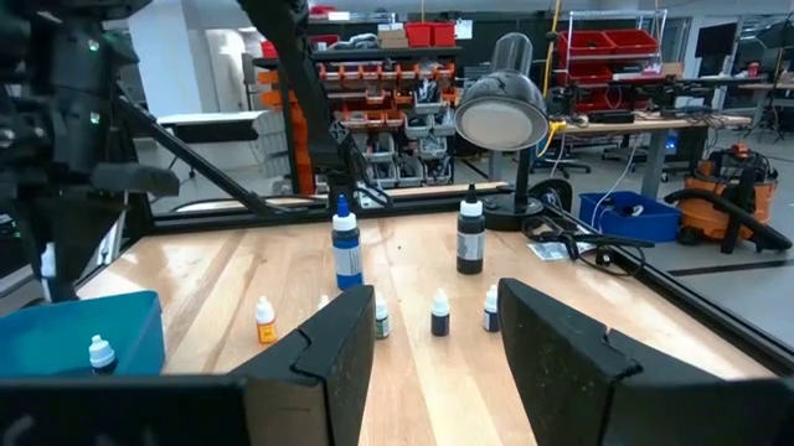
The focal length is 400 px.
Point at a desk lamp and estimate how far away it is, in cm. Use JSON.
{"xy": [500, 115], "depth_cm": 53.4}
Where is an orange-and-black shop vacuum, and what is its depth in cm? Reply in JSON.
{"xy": [723, 198], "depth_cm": 220.1}
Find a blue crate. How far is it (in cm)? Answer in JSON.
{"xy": [651, 227], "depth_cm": 230.2}
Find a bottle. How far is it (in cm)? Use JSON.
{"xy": [469, 218], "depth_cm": 51.4}
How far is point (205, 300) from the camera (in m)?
0.50
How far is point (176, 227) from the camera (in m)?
0.73
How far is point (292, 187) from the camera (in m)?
2.74
